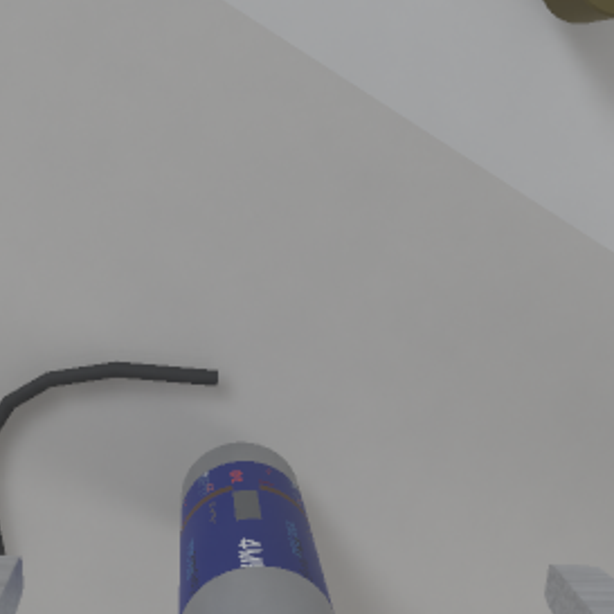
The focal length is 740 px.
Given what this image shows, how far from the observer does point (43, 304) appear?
0.254 meters

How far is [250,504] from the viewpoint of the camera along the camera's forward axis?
0.238 meters

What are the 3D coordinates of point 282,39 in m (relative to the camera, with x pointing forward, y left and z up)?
(0.242, 0.009, 0.087)

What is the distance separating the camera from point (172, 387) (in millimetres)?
270

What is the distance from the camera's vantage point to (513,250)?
27.5 cm

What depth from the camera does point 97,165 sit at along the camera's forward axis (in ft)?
0.800

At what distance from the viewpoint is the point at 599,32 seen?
25.9cm

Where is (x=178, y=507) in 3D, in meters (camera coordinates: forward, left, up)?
(0.284, 0.050, -0.078)

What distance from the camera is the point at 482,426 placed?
0.293 metres

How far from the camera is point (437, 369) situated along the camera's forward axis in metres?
0.284

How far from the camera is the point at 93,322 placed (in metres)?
0.259
